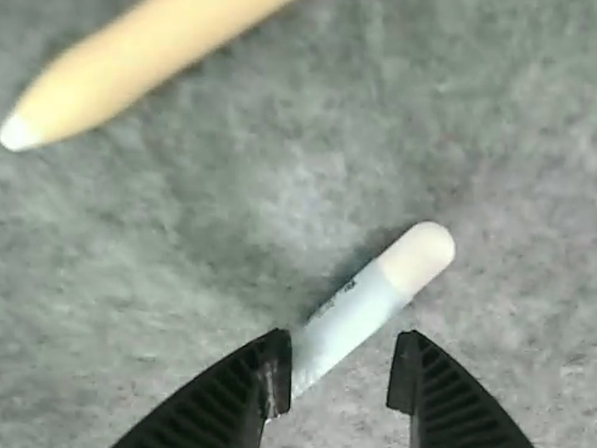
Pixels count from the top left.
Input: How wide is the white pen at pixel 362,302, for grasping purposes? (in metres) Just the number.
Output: 0.012
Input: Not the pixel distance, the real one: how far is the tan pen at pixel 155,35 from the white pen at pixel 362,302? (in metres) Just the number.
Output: 0.064
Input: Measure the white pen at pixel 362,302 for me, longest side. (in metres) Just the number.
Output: 0.046
